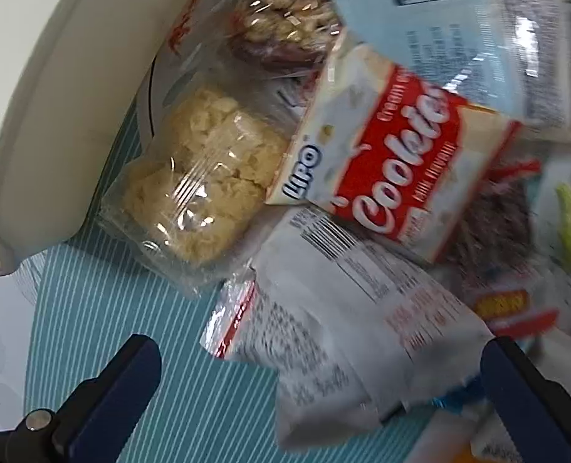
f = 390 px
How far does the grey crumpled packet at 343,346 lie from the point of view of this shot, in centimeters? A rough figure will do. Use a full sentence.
The grey crumpled packet at 343,346 lies at roughly 11cm from the camera.
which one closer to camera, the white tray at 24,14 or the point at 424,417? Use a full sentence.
When the white tray at 24,14 and the point at 424,417 are compared by distance to the camera, the closer is the white tray at 24,14.
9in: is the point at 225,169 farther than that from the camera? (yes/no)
no
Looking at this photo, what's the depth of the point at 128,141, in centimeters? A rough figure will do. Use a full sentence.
The z-distance from the camera to the point at 128,141 is 18cm.
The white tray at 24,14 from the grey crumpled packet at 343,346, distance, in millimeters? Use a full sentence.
A straight line from the white tray at 24,14 to the grey crumpled packet at 343,346 would be 144mm long.
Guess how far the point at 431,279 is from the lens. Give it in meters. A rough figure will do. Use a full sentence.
From the lens, the point at 431,279 is about 0.14m away.
